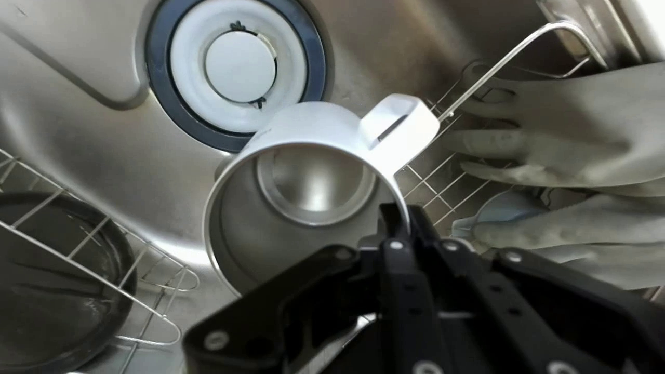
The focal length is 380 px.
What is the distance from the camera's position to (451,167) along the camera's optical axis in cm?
38.1

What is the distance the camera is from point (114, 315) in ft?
1.129

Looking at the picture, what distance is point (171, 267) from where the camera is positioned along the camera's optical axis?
0.453 metres

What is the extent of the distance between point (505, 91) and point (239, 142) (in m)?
0.284

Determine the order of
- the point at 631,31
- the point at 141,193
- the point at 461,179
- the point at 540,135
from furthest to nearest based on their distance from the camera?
the point at 141,193
the point at 461,179
the point at 540,135
the point at 631,31

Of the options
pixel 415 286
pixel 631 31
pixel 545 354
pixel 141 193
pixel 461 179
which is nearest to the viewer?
pixel 545 354

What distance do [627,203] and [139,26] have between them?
45.7 centimetres

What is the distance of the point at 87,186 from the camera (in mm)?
434

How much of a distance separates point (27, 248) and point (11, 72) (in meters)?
0.186

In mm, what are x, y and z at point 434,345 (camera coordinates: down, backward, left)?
(31, -75, -20)

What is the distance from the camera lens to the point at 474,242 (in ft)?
1.308

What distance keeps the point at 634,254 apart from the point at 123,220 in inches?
20.34

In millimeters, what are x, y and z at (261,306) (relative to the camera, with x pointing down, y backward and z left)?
(30, -96, 18)

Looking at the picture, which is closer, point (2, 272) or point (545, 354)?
point (545, 354)

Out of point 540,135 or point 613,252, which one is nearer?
point 540,135

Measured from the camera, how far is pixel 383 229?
15.1 centimetres

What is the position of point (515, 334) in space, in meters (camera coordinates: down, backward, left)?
(0.030, -0.079, -0.038)

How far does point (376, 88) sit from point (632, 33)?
0.231 meters

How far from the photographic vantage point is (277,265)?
0.203m

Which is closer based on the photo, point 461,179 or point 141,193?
point 461,179

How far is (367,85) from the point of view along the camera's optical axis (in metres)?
0.409

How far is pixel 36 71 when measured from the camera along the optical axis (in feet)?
1.233

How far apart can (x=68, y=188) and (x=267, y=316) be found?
0.445 meters
